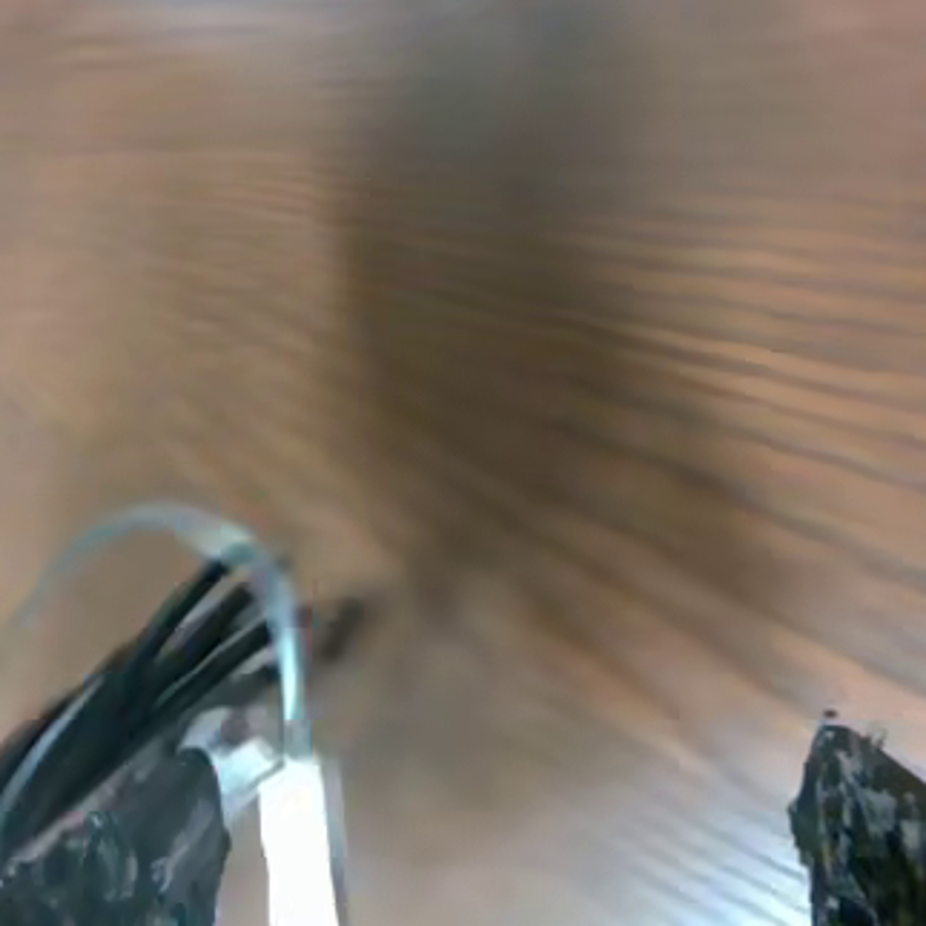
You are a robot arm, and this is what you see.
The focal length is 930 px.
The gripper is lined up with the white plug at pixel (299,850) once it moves 5.7 cm to the left and 14.2 cm down.
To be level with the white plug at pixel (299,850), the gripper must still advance 13.8 cm.
